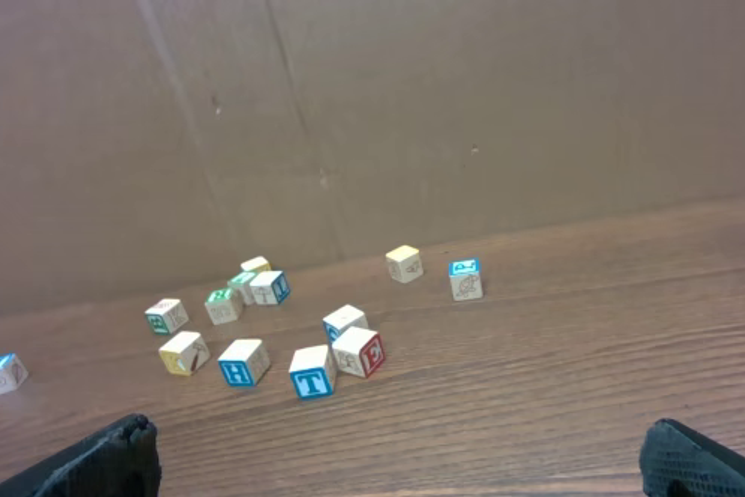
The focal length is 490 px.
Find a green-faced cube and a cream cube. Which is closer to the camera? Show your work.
Green-faced cube: at (168, 316), depth ≈ 55.7 cm
Cream cube: at (184, 352), depth ≈ 46.9 cm
Comparison: 46.9 < 55.7
Closer to the camera: cream cube
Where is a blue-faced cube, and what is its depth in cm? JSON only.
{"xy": [2, 373], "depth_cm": 51.5}
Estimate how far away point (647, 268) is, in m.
0.479
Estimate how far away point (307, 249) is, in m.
0.660
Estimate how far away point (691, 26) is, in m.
0.508
